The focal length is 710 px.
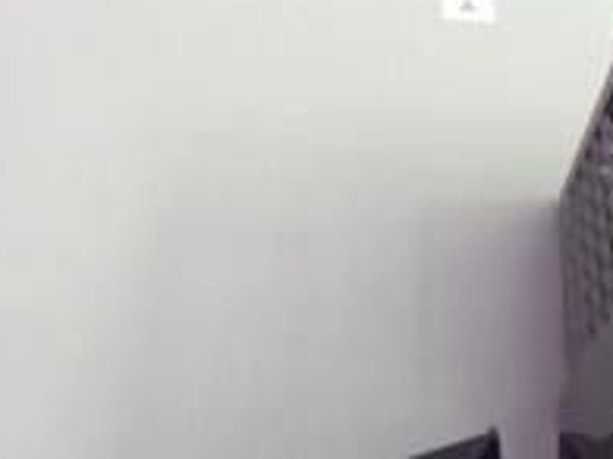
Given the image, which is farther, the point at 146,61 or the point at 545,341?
the point at 146,61

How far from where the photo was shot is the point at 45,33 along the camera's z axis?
0.243 m

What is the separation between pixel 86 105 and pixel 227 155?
5.5cm

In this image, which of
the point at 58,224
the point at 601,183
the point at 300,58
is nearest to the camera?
the point at 601,183

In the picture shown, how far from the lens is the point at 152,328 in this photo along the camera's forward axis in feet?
0.592

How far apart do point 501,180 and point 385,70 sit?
0.177 feet

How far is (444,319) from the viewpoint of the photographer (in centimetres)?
17.7

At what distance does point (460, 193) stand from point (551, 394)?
62mm

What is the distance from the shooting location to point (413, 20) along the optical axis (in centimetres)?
23.5

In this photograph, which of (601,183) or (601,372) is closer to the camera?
(601,372)

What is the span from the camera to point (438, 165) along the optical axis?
0.202 meters

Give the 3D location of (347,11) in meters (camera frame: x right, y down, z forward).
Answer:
(0.011, -0.075, 0.239)

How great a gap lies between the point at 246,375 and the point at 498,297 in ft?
0.221

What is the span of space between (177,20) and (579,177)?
14.7 cm

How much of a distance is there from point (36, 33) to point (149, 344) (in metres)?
0.133

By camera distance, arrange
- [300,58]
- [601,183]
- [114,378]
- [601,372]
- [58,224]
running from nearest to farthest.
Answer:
1. [601,372]
2. [601,183]
3. [114,378]
4. [58,224]
5. [300,58]

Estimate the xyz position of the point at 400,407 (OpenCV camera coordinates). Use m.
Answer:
(0.022, 0.042, 0.165)

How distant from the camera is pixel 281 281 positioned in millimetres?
185

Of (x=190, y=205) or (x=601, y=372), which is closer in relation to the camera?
(x=601, y=372)

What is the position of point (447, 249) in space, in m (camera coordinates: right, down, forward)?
(0.038, 0.005, 0.187)

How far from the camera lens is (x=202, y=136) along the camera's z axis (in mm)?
212

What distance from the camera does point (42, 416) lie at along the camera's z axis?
0.558 feet

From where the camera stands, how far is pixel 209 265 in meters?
0.189
